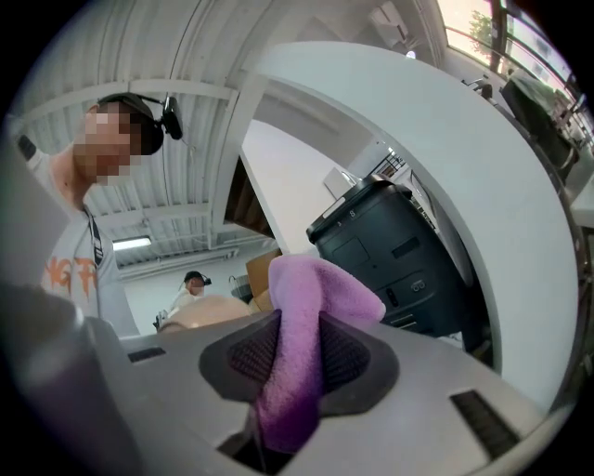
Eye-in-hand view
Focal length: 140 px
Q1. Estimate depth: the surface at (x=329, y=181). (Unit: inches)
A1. 69.2 in.

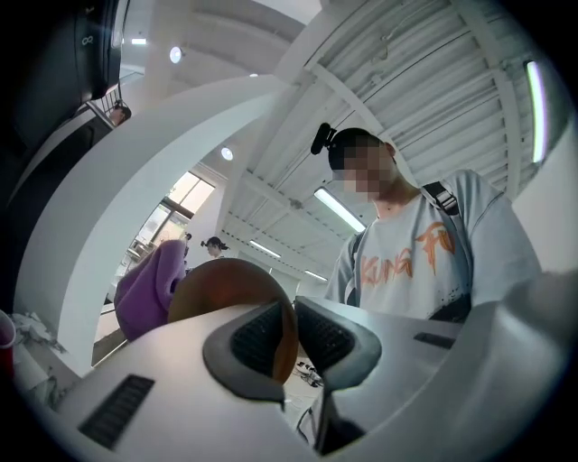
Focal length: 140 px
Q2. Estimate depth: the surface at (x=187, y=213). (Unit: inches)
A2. 168.7 in.

